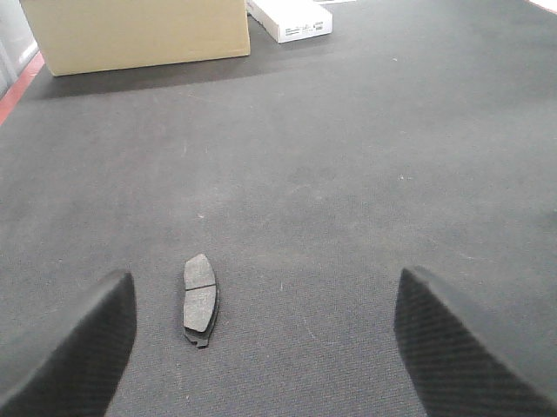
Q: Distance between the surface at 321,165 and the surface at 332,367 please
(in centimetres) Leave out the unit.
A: 31
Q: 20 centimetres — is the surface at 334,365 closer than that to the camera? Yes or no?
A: no
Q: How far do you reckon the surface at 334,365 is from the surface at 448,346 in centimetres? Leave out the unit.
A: 32
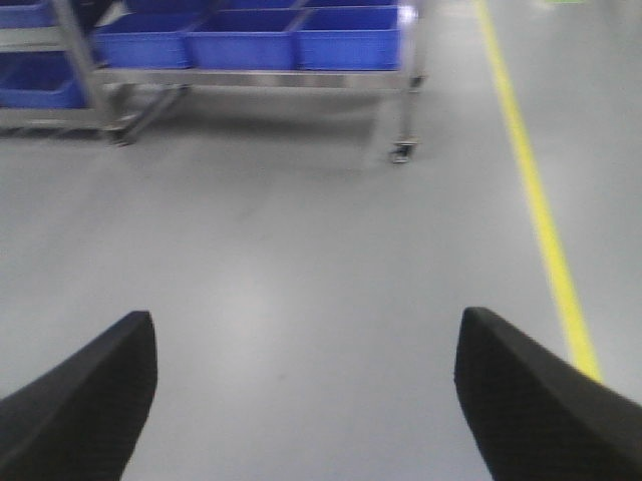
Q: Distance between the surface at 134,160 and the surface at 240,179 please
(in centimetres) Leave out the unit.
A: 57
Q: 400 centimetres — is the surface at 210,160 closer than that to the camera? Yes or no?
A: yes
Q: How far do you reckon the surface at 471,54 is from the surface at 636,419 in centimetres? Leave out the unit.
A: 331
